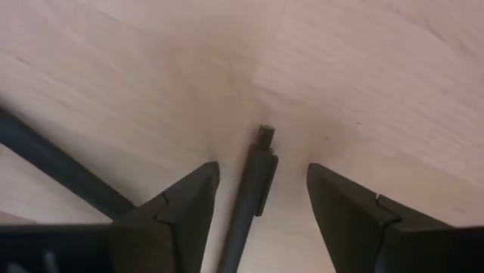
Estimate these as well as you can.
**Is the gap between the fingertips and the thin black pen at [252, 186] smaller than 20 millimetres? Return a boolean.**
True

